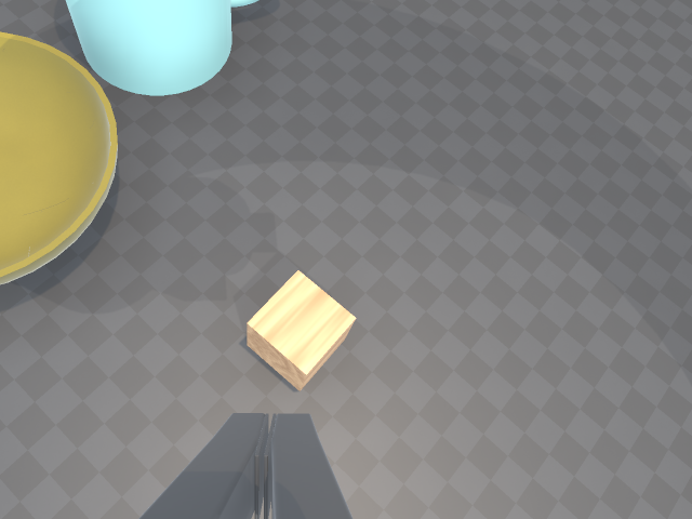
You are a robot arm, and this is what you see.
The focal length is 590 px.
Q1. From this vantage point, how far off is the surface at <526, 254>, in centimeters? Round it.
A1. 32 centimeters.

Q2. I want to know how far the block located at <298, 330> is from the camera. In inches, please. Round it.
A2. 10 inches.

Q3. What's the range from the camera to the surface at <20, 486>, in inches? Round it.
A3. 9 inches.

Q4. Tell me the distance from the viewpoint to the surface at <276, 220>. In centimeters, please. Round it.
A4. 30 centimeters.

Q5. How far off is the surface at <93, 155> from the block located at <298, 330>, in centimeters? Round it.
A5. 14 centimeters.

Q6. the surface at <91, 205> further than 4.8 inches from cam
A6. Yes.

